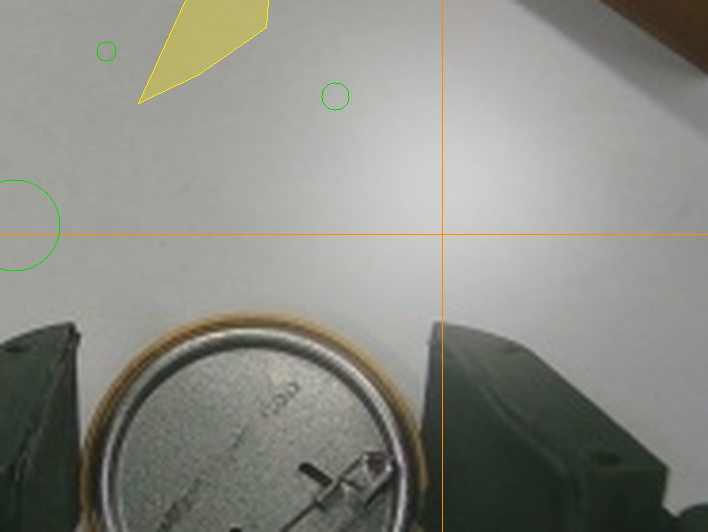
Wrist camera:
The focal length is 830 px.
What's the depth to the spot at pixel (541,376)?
Close to 8.8 centimetres.
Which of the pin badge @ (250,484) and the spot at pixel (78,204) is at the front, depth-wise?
The pin badge @ (250,484), I think.
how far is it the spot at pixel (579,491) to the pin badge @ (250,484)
Roughly 3.5 centimetres in a straight line.
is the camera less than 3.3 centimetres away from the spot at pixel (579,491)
no
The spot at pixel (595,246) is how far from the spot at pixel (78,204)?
Approximately 8.0 centimetres.
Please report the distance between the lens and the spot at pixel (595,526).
7.1 centimetres from the camera.
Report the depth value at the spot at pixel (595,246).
That's 13.7 centimetres.
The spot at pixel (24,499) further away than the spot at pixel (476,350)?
no
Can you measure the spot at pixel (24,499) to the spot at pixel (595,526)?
About 4.7 centimetres.
